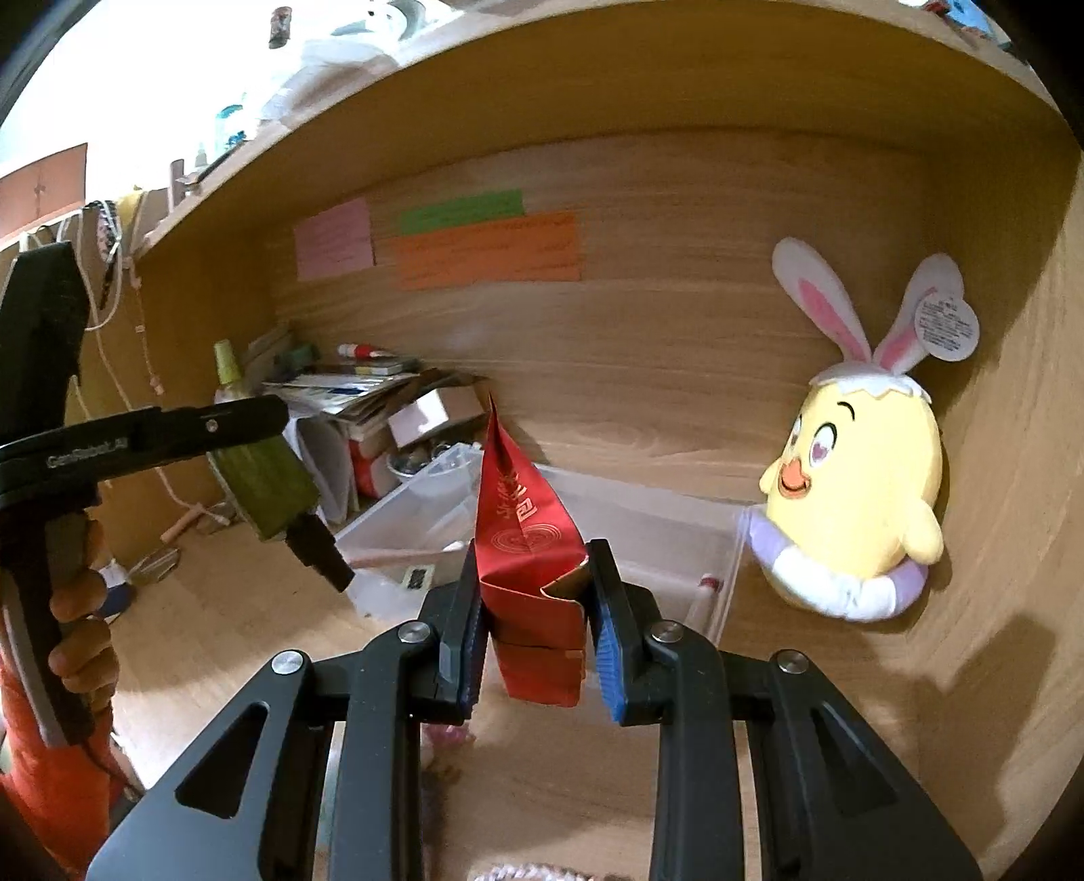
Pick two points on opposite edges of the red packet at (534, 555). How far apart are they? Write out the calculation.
True size ≈ 2.5 cm
Opposite edges: (477, 562), (584, 549)
Size in the image = sqrt((584 - 477)^2 + (562 - 549)^2) = 108 px
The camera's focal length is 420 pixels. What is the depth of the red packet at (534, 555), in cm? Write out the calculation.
Distance = focal length * true size / size in the image = 420 * 2.5 / 108 = 9.7 cm
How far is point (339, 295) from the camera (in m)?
0.47
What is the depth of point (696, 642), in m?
0.07
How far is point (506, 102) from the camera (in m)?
0.18
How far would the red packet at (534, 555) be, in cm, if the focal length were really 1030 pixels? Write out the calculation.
Distance = focal length * true size / size in the image = 1030 * 2.5 / 108 = 23.8 cm
